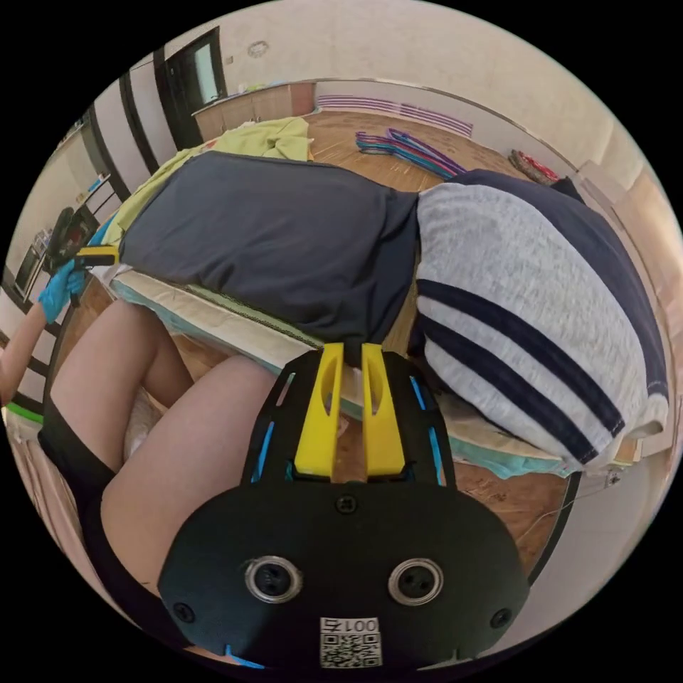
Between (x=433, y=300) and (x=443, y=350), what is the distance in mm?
38

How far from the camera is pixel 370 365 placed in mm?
102

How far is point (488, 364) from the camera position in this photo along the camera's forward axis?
0.284ft

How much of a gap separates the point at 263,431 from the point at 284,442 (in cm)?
1.0

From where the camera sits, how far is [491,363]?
0.085 metres

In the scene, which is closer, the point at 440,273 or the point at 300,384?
the point at 300,384

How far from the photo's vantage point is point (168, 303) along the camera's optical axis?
0.195 meters

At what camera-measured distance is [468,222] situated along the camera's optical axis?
0.415 ft

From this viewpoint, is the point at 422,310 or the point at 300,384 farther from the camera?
the point at 422,310

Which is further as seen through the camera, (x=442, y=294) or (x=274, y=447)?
(x=442, y=294)

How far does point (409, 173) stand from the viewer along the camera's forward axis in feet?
1.291

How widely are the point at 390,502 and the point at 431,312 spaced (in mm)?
115

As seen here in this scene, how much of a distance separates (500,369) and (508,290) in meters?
0.047

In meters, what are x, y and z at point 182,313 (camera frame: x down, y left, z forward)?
(-0.040, 0.190, 0.190)

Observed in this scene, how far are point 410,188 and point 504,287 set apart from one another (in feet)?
1.377

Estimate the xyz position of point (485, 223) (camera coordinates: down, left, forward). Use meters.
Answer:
(-0.095, -0.109, 0.112)

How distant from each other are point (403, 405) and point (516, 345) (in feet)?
0.228

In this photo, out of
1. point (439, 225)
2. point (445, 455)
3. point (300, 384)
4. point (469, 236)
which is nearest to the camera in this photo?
point (445, 455)

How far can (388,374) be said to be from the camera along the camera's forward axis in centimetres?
9.3

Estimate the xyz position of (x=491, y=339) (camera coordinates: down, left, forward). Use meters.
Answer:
(-0.004, -0.079, 0.088)

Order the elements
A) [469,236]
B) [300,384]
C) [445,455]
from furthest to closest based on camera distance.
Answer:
[469,236]
[300,384]
[445,455]

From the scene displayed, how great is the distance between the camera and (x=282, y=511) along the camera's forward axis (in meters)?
0.041

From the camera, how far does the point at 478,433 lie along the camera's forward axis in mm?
193
